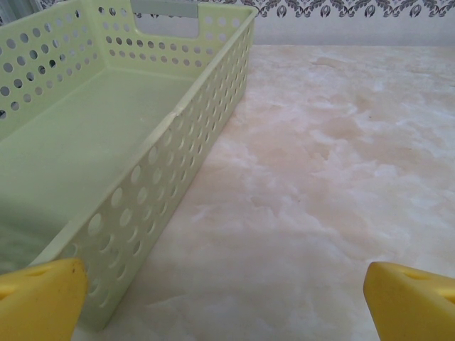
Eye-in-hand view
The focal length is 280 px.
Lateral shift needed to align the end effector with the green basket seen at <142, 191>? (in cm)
left by 4.0
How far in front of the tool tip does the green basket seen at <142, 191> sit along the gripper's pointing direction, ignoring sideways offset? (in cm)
4.9
